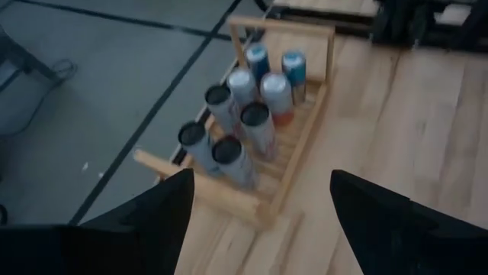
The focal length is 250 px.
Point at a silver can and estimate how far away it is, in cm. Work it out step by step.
Location: (256, 121)
Endpoints: (246, 135), (273, 128)
Apparent size = sqrt((273 - 246)**2 + (135 - 128)**2) = 28 px
True size ~ 5.3 cm
Distance = focal length * true size / apparent size = 250 * 5.3 / 28 = 47.3 cm
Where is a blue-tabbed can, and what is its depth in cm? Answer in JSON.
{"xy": [293, 61], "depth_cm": 51.7}
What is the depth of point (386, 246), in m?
0.07
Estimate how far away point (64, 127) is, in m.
1.93
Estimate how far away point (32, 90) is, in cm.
225.8
